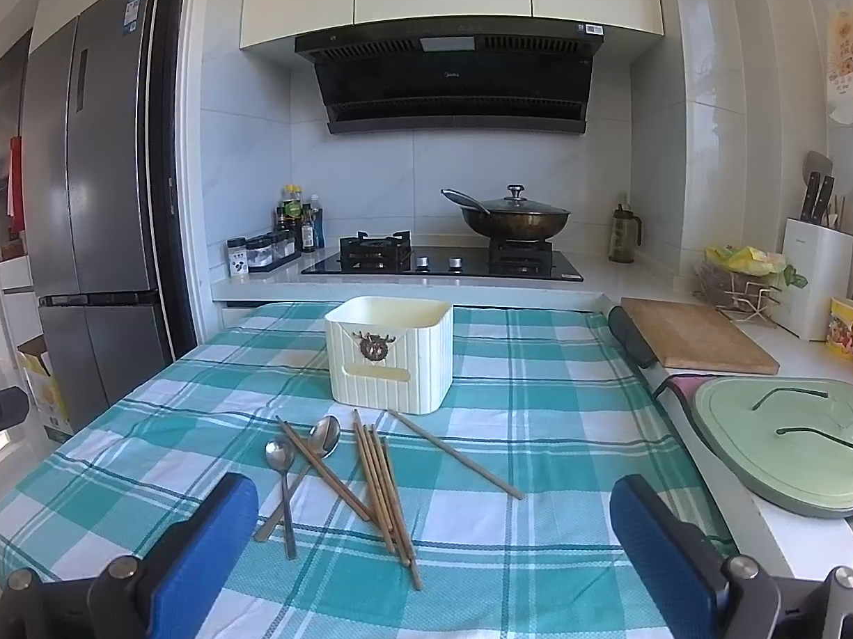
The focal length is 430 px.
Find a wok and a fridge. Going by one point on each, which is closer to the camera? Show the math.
Wok: at (510, 217), depth ≈ 107.8 cm
Fridge: at (85, 186), depth ≈ 96.2 cm
Compare the depths: 96.2 < 107.8
Closer to the camera: fridge
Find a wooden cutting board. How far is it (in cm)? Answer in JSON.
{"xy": [689, 336], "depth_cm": 61.6}
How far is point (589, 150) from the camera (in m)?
1.325
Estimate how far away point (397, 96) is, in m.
1.220
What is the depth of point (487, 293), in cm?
98.2
